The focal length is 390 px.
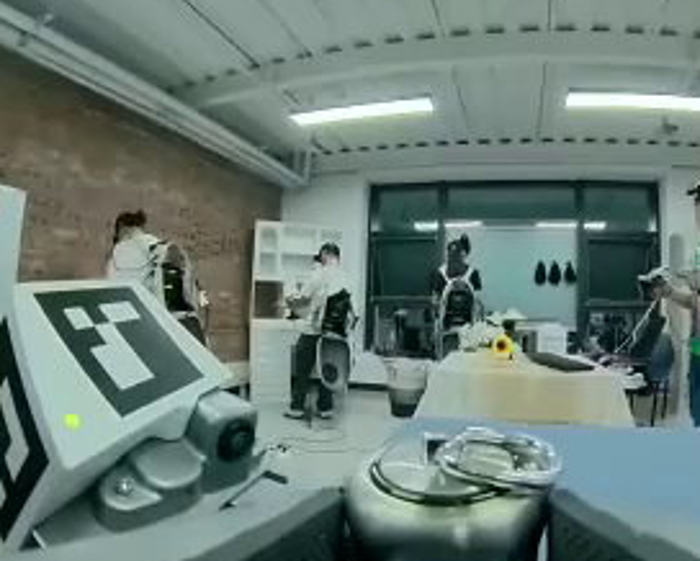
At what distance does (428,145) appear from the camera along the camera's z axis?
14.348 ft

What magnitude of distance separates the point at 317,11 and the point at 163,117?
5.093 ft

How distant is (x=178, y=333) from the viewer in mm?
168

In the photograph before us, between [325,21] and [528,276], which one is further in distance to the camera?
[528,276]

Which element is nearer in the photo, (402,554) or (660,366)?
(402,554)

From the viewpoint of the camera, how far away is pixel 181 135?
3581 millimetres

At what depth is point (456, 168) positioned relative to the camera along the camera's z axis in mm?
4261

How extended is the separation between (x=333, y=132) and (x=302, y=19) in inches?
72.32

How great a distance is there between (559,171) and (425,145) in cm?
157.5

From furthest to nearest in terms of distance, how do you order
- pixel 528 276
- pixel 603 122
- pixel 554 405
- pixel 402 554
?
pixel 528 276
pixel 603 122
pixel 554 405
pixel 402 554

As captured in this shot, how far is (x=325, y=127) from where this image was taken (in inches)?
163.09

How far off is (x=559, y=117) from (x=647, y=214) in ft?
5.466

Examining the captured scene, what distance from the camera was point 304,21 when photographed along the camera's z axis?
246.4cm

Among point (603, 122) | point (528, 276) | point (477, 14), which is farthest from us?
point (528, 276)

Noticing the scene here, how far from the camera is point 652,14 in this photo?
5.569ft

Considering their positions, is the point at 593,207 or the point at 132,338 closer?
the point at 132,338

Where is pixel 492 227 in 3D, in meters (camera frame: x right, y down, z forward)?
(1.657, -0.643, 4.334)

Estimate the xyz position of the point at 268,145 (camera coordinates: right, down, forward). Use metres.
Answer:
(-0.978, -1.573, 4.545)

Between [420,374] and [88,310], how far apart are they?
11.362 ft

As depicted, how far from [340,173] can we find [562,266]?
290.9 centimetres

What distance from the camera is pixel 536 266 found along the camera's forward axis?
4.128 m

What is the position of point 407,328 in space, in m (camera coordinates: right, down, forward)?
(0.670, 0.562, 4.522)

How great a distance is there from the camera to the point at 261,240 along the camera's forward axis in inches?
170.03
